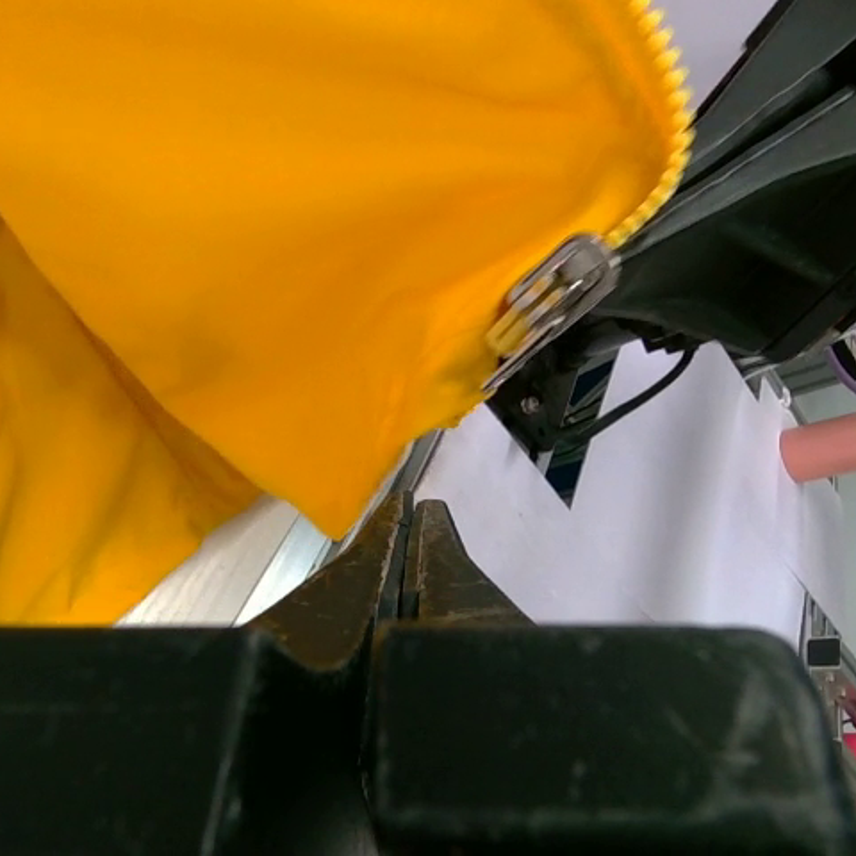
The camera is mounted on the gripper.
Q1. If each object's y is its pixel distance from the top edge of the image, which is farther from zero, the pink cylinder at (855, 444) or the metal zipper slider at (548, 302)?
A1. The pink cylinder

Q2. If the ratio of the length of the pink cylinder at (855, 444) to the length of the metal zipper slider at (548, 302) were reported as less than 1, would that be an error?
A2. Yes

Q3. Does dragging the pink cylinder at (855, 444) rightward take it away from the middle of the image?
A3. Yes

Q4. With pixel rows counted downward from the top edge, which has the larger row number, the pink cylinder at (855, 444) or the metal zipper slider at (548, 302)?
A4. The pink cylinder

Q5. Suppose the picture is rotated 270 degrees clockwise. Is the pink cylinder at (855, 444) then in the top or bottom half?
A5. Top

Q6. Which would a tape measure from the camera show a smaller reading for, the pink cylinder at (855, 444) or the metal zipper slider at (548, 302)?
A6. The metal zipper slider

